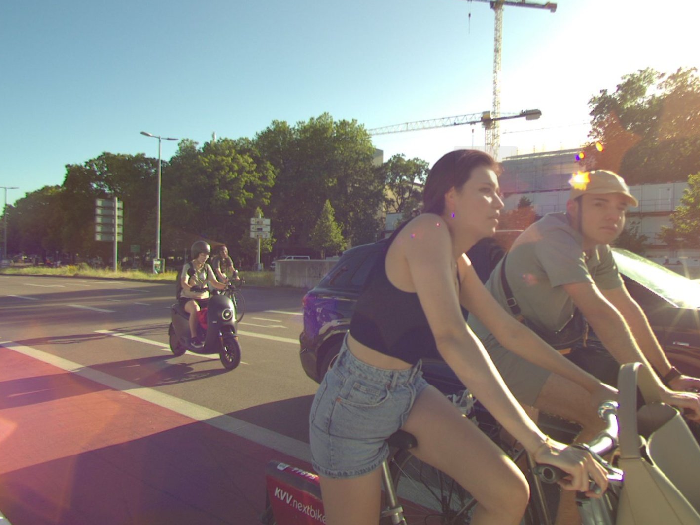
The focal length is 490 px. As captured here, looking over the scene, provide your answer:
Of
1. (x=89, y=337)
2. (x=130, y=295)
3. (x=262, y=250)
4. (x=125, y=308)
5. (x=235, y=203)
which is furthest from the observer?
(x=235, y=203)

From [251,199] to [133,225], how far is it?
22861mm

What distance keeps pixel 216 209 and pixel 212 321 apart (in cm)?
6052

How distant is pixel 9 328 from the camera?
1038cm

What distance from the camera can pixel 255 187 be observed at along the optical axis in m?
66.6

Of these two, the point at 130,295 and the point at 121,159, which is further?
the point at 121,159

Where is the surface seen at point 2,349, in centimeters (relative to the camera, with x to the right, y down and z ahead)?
(-558, 135, 806)

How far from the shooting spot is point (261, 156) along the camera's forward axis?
71.7 m

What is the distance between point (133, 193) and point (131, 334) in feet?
241

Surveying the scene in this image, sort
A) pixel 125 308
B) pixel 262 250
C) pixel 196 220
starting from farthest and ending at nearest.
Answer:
pixel 196 220, pixel 262 250, pixel 125 308

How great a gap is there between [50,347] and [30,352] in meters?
0.49

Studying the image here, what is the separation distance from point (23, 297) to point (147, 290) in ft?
14.4

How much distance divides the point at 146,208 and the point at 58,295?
61265mm

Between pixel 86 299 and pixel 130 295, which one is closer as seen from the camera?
pixel 86 299

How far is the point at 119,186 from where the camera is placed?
7595 centimetres

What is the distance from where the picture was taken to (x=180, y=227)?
212 ft

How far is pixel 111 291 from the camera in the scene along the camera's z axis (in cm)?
2085

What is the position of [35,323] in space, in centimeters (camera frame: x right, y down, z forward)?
(-703, 131, 1119)

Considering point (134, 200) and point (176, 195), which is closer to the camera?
point (176, 195)

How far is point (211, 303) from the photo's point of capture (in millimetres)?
6592

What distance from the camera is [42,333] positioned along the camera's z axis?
9.69m

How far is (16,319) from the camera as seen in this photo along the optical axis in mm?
11943

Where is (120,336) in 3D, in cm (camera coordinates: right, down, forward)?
(-419, 132, 913)
